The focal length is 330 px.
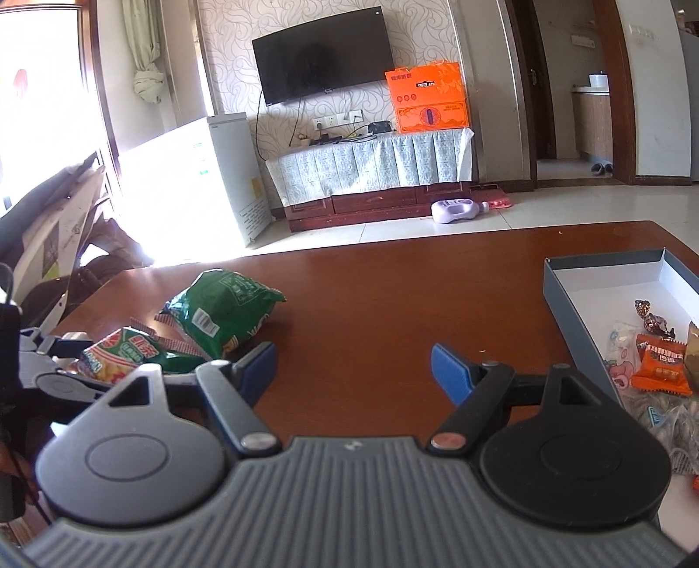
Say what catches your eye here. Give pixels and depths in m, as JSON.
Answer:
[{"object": "green snack bag", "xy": [223, 311], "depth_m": 0.333}, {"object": "prawn cracker bag", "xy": [118, 358], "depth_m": 0.254}, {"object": "shallow grey box", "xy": [611, 271], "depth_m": 0.285}]

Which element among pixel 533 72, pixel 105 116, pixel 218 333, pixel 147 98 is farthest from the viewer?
pixel 533 72

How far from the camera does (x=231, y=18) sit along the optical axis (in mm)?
1897

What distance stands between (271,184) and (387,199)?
3.362 feet

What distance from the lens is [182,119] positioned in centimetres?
236.0

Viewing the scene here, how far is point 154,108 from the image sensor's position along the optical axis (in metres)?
2.248

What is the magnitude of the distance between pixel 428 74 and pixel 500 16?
0.926 metres

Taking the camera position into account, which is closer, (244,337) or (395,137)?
(244,337)

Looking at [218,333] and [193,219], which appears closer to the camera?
[218,333]

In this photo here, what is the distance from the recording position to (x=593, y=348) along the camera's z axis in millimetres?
181

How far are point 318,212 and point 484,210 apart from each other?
3.559 ft

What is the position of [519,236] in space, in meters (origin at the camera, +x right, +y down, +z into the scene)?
(0.255, -0.054, 0.459)

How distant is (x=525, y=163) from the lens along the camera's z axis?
2.094m

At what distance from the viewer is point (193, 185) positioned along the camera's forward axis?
1910 millimetres

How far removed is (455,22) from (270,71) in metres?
1.404

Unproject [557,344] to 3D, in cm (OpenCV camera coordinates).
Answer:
(18.2, 6.6, 24.8)

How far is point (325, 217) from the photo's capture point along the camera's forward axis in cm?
217.8

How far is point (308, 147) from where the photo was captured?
215.5 cm
